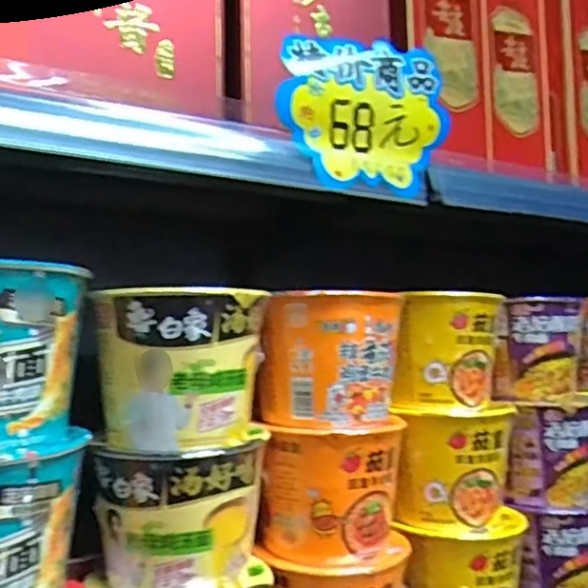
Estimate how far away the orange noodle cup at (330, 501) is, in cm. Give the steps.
Endpoints: (330, 431), (330, 567)
Actual size ~ 11.4 cm
Apparent size = 567 - 431 = 136 px
Focal length ~ 620 px
Distance from the camera = focal length * actual size / apparent size = 620 * 11.4 / 136 = 52.0 cm
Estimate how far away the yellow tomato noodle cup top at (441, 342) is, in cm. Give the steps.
Endpoints: (447, 291), (447, 404)
Actual size ~ 10.6 cm
Apparent size = 404 - 291 = 113 px
Distance from the camera = focal length * actual size / apparent size = 620 * 10.6 / 113 = 58.2 cm
